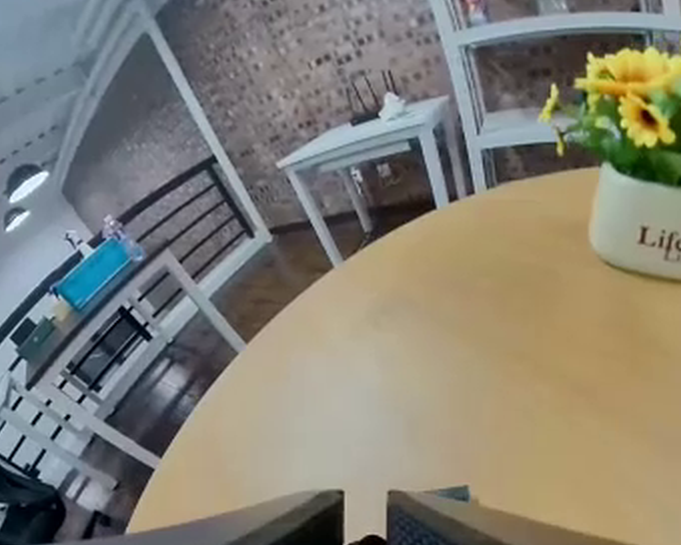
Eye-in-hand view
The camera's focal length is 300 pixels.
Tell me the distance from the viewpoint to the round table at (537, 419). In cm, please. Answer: ~14.4 cm
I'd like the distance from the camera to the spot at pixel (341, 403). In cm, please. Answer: ~21.6 cm
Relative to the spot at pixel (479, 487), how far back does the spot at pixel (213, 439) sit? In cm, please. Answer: ~10.9 cm
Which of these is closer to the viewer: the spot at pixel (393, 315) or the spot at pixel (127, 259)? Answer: The spot at pixel (393, 315)
